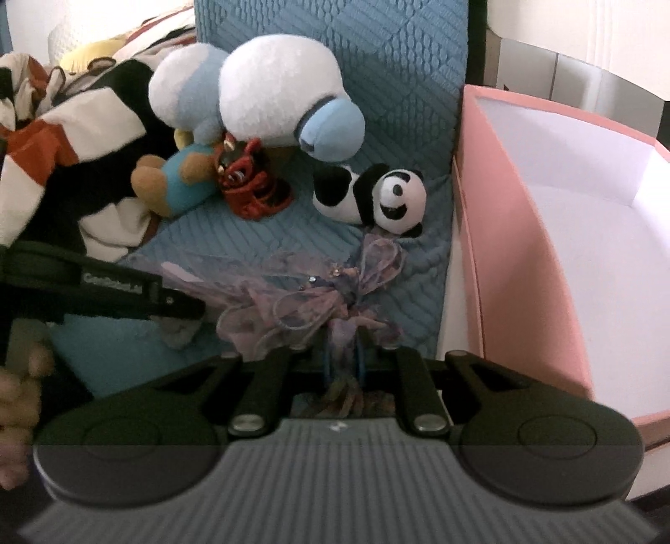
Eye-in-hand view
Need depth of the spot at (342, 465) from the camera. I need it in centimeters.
around 4.5 centimeters
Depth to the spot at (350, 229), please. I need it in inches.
around 11.4 inches
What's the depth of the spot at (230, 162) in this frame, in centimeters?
around 28.3 centimeters
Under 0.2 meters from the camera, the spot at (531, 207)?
yes
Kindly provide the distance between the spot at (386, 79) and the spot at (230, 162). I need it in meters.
around 0.193 meters
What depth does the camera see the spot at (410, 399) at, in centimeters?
around 6.5 centimeters
